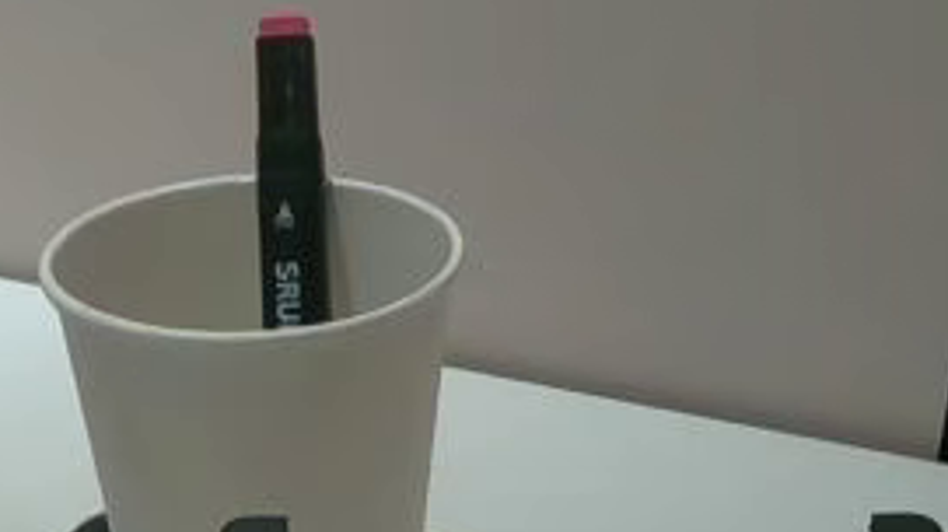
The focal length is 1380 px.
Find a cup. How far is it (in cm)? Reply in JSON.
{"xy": [218, 418], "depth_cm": 26.1}
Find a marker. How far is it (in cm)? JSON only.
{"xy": [288, 148], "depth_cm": 31.4}
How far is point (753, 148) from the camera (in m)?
0.42
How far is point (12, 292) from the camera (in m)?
0.53
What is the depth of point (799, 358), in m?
0.44
